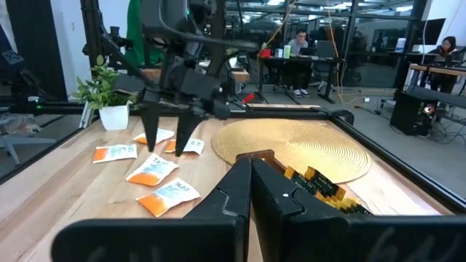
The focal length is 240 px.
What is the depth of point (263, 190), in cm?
7.9
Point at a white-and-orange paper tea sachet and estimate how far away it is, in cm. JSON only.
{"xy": [117, 152], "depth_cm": 48.6}
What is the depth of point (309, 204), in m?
0.063
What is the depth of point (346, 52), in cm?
405.1
